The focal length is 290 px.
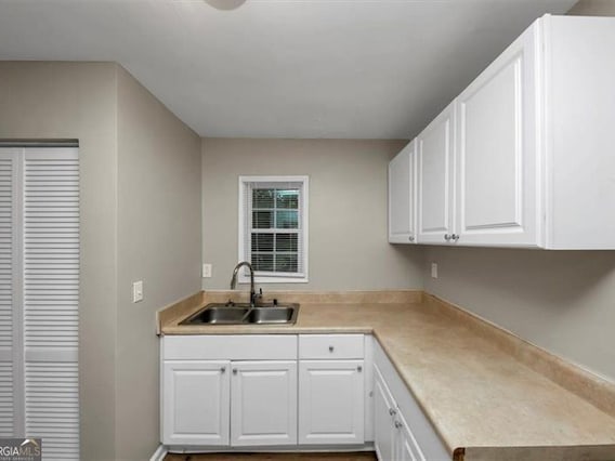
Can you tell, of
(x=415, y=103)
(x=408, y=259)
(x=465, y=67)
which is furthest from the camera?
(x=408, y=259)

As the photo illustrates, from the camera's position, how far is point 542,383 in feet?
3.70

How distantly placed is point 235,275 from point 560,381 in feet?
7.40

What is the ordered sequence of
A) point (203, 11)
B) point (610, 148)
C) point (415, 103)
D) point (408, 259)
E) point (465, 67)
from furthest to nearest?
point (408, 259)
point (415, 103)
point (465, 67)
point (203, 11)
point (610, 148)

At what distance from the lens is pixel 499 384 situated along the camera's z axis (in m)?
1.13

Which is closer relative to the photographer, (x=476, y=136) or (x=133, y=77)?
(x=476, y=136)

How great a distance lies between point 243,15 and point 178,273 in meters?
1.71

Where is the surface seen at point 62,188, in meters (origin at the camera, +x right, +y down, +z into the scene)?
(-1.28, -0.22, 1.60)

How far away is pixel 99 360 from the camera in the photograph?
1538 mm

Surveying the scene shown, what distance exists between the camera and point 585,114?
854 mm

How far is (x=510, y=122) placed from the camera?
971mm

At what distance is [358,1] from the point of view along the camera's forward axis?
1096mm

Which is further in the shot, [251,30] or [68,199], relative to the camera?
[68,199]

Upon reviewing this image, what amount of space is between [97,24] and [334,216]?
1.93 m

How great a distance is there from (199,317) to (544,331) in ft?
7.11

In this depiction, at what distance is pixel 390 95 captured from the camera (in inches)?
71.2

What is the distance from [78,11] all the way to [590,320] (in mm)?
2265

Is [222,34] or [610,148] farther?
[222,34]

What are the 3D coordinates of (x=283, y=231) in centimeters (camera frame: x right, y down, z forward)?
(-22, 0, 276)

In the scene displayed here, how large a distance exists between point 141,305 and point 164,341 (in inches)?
14.7

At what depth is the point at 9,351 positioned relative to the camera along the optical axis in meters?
1.61

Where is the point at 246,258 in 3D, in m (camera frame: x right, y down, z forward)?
(-0.55, 0.25, 2.71)

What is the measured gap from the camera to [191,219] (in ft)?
8.05
